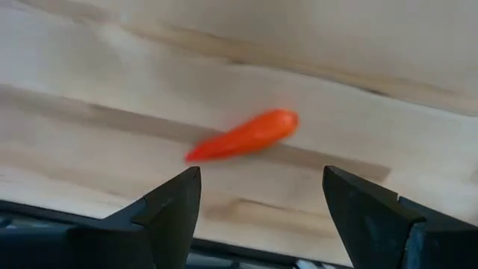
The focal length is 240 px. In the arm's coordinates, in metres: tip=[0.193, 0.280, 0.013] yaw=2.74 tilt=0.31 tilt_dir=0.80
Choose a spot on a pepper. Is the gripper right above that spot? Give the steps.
Pepper: at (243, 136)
Going straight down, the gripper lands at: (268, 151)
Error right in the image ~ -0.012 m
Error up in the image ~ 0.012 m
Image right, in the arm's axes = (cos(yaw), sin(yaw)) = (cos(2.74), sin(2.74)) = (-0.920, 0.391)
Image up, in the arm's axes = (-sin(yaw), cos(yaw)) = (-0.391, -0.920)
Move = error right * image right + error up * image up = -0.012 * (-0.920, 0.391) + 0.012 * (-0.391, -0.920) = (0.006, -0.016) m
Goal = tip + move = (0.193, 0.280) + (0.006, -0.016) = (0.199, 0.264) m
Length of the move = sqrt(0.006**2 + (-0.016)**2) = 0.017 m
Lined up (within 0.02 m)? 0.017 < 0.02, so yes
